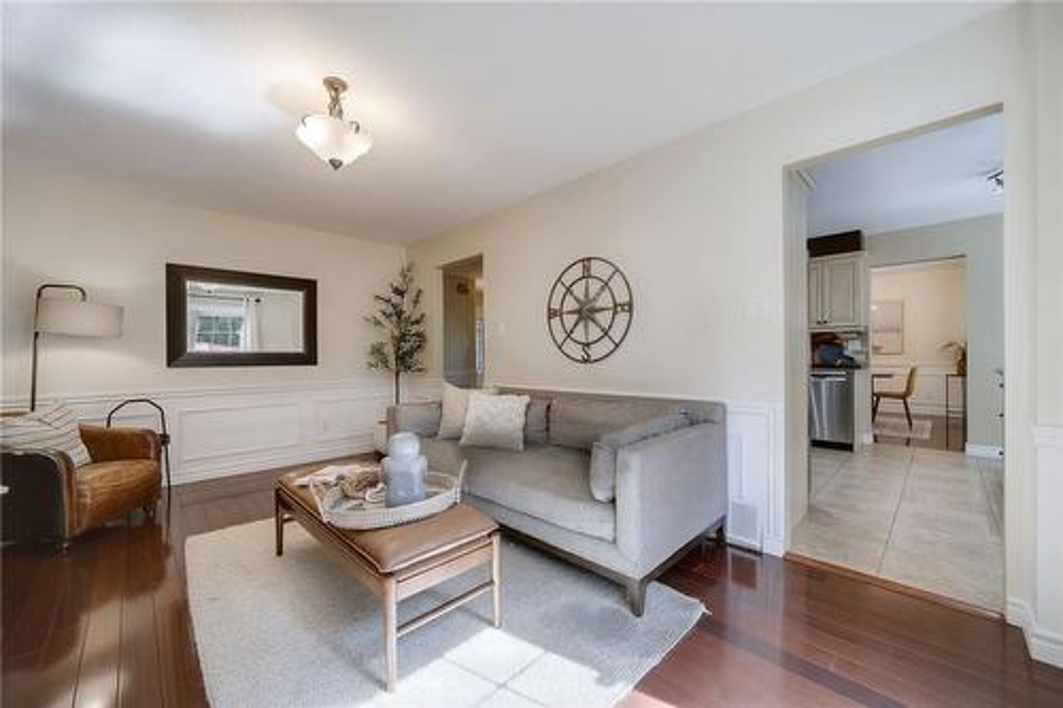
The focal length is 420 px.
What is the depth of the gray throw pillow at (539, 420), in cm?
306.2
